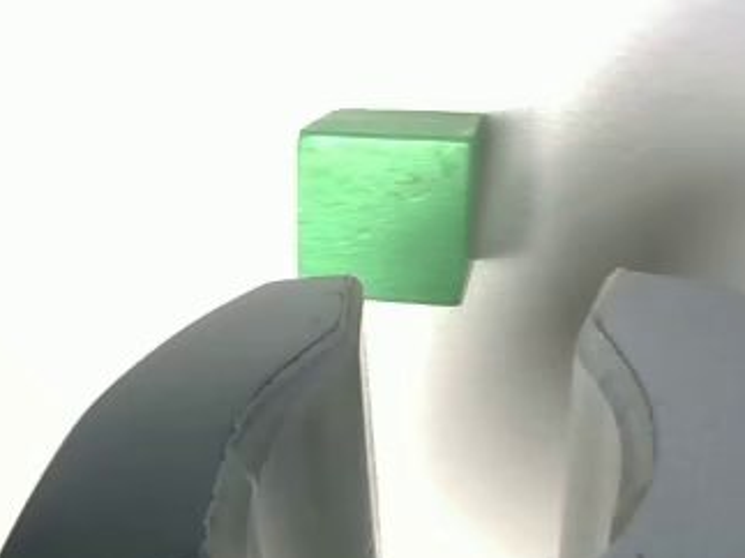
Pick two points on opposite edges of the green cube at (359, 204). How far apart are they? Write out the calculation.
Real span ≈ 4.1 cm
Edges: (298, 202), (471, 209)
Span in the image = sqrt((471 - 298)^2 + (209 - 202)^2) = 173 px
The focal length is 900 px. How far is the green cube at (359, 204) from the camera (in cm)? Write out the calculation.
Depth = focal length * real span / span in the image = 900 * 4.1 / 173 = 21.3 cm
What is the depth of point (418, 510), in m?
0.284
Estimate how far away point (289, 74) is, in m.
0.238
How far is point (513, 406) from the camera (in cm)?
26.3
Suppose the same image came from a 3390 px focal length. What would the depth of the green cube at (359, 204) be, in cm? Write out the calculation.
Depth = focal length * real span / span in the image = 3390 * 4.1 / 173 = 80.3 cm
